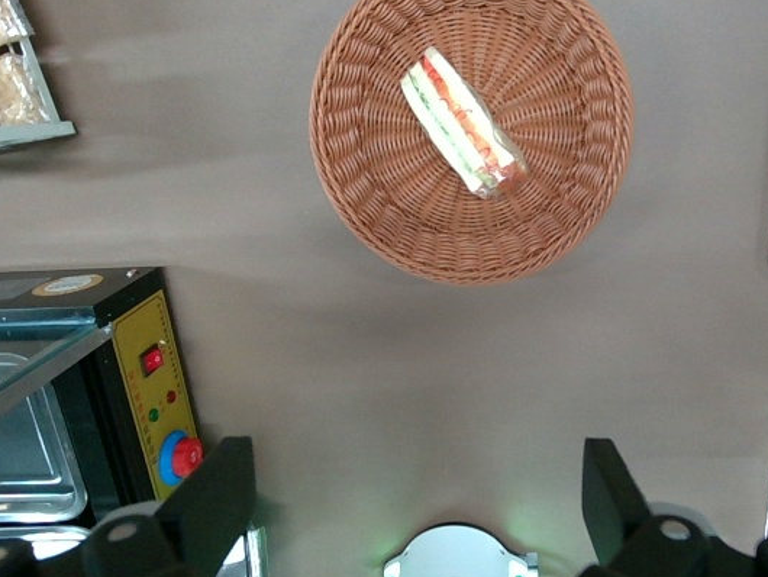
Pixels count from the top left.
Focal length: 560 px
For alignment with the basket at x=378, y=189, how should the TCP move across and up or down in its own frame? 7.3 cm left / 6.2 cm up
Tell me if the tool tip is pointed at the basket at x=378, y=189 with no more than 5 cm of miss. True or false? False
